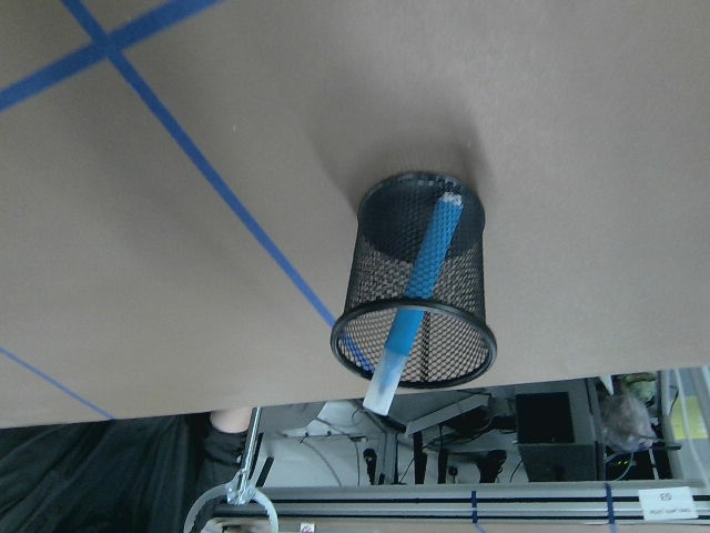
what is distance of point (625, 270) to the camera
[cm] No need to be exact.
35 cm

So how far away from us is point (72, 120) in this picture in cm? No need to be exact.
30 cm

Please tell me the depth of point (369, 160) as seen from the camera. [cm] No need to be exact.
30 cm

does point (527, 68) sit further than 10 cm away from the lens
yes

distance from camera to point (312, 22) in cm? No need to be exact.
25 cm

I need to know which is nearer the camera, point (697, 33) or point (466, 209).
point (697, 33)

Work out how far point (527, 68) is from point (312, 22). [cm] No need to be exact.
11 cm

